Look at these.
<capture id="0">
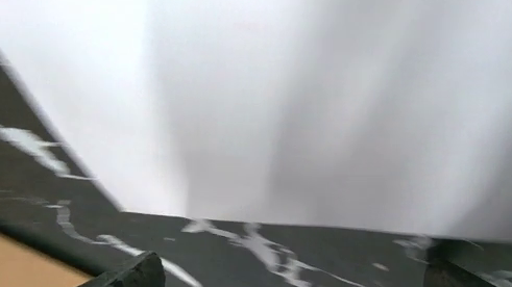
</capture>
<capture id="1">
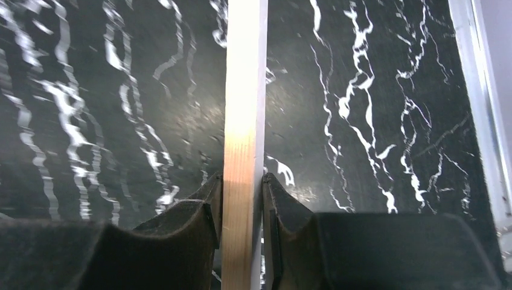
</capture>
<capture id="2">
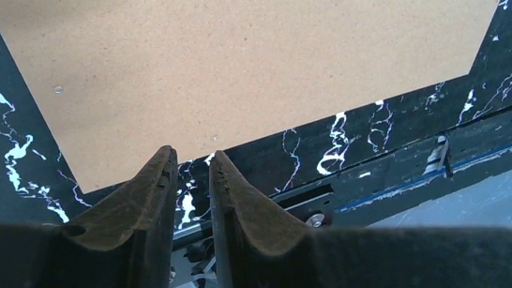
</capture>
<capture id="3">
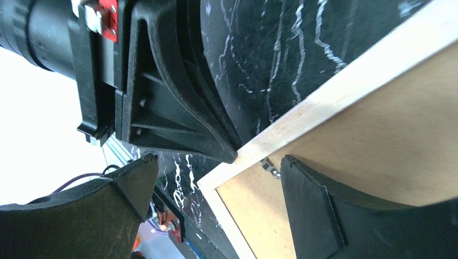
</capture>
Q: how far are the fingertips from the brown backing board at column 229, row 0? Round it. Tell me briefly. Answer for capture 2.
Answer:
Close to 10 cm.
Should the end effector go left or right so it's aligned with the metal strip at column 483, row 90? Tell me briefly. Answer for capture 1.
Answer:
Right, no doubt.
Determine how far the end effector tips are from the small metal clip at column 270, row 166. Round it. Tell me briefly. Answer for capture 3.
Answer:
The small metal clip at column 270, row 166 is 4 cm away.
